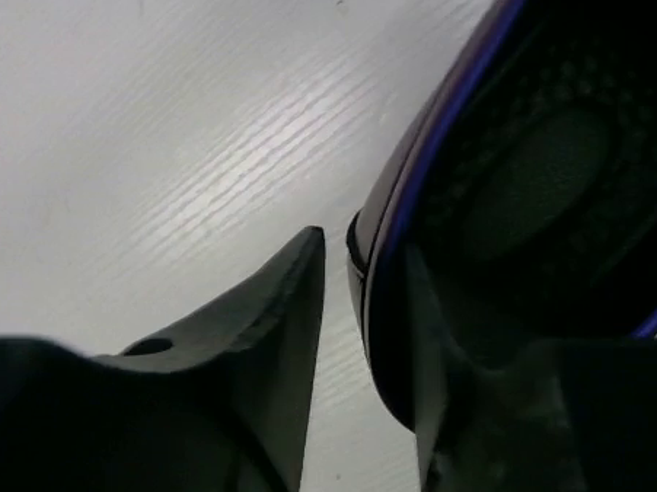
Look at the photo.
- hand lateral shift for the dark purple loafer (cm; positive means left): -9
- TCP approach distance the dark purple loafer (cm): 5
